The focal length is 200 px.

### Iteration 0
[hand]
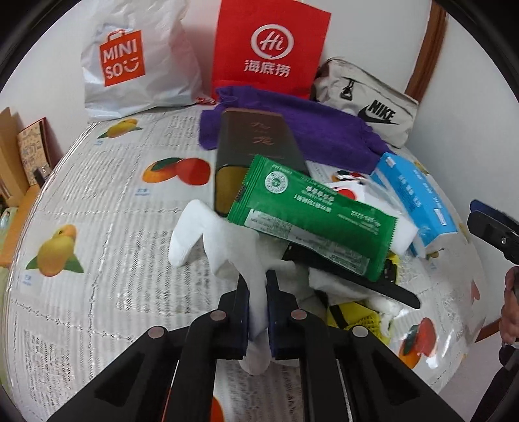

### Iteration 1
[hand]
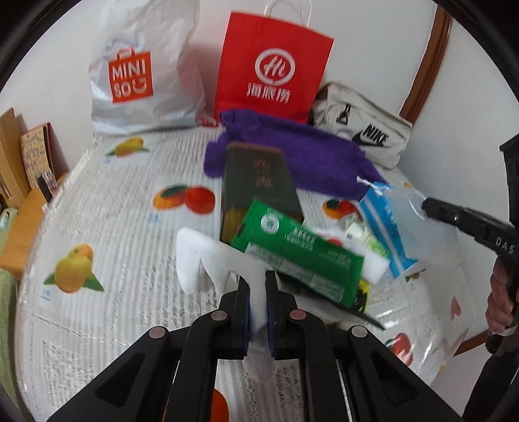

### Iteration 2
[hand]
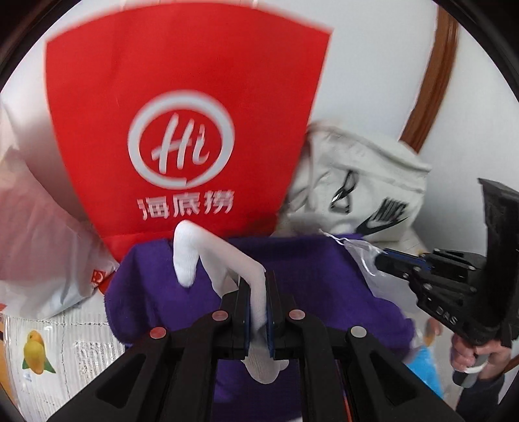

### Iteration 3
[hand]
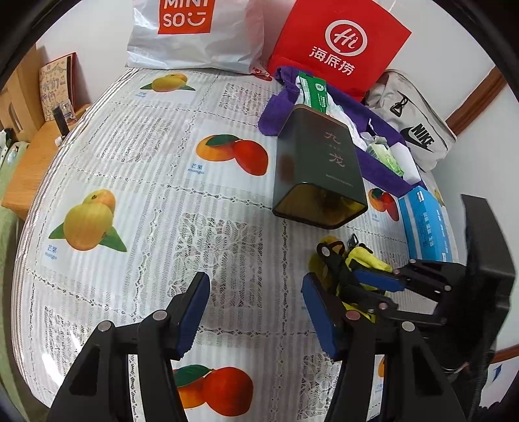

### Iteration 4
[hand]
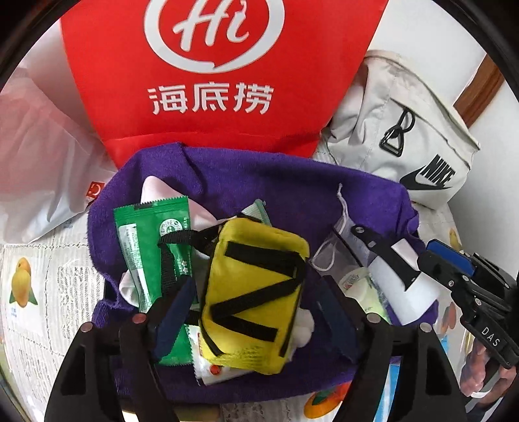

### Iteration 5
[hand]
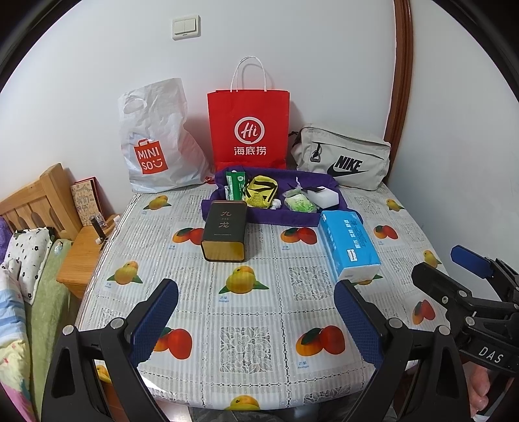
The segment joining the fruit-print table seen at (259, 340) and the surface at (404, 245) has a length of 43.1 centimeters.
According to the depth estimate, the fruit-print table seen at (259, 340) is 27.5 centimeters from the camera.
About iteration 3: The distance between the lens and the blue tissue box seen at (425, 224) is 23.1 centimeters.
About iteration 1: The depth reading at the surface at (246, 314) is 8.2 centimeters.
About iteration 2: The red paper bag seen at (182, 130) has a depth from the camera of 12.9 centimeters.
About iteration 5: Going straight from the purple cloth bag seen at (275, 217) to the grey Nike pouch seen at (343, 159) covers 31.7 centimeters.
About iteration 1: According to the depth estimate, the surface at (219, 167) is 27.6 centimeters from the camera.
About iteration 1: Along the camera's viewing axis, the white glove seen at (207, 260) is 12.3 centimeters out.
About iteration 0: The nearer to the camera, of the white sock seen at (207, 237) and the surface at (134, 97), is the white sock seen at (207, 237).
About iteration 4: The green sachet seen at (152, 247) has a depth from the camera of 12.2 centimeters.
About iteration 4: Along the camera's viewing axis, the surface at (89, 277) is 13.9 centimeters out.
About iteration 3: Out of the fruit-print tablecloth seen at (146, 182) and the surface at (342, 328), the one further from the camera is the fruit-print tablecloth seen at (146, 182).
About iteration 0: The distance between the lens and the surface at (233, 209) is 13.8 centimeters.
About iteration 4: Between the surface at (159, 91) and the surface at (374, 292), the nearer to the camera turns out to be the surface at (159, 91).
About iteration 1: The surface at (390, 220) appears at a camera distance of 26.0 centimeters.
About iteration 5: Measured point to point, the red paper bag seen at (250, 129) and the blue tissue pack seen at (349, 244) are 40.5 centimeters apart.
